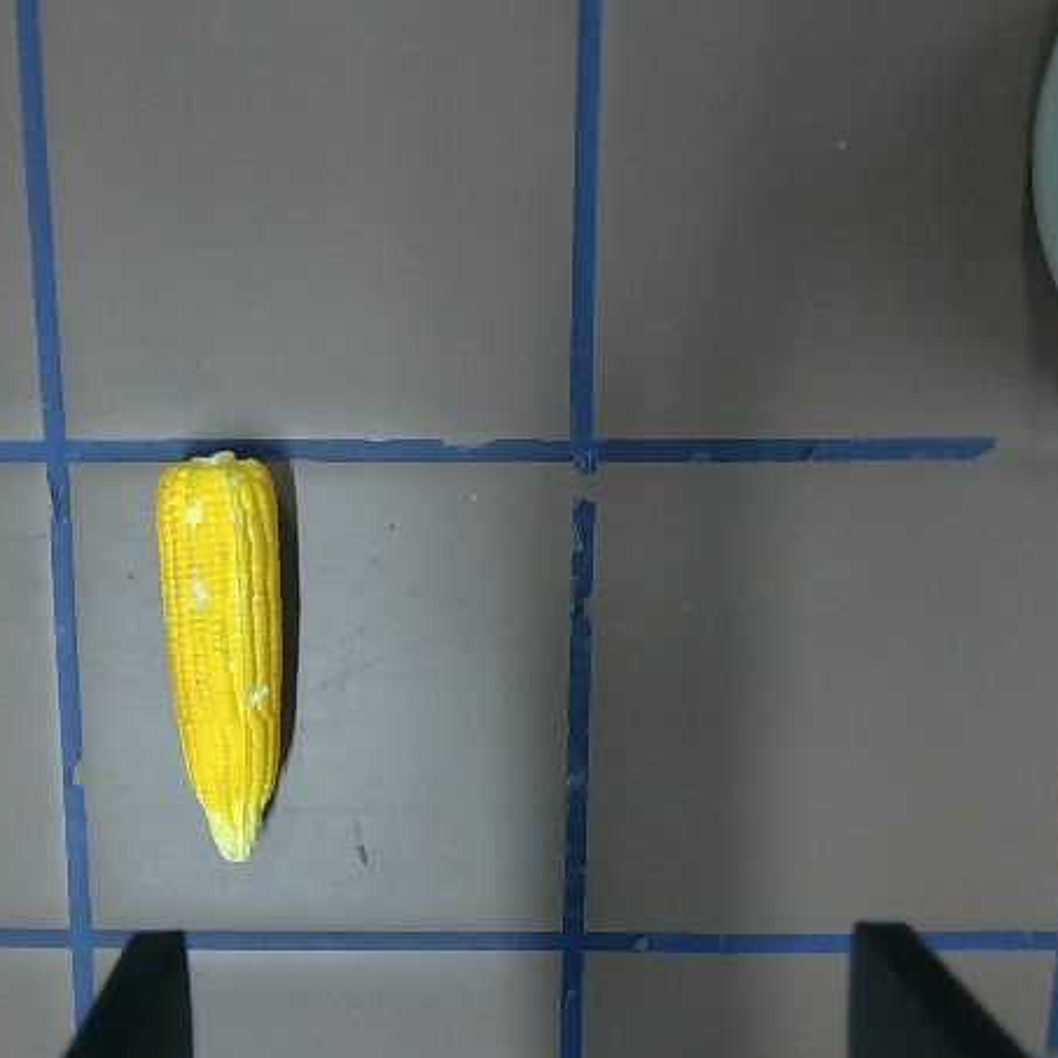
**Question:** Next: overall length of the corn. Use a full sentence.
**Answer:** The estimate for the length of the corn is 16.0 cm.

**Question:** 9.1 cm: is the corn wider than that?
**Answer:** No

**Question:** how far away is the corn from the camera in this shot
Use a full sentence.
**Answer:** The estimated depth of the corn from the camera is 39.3 cm.

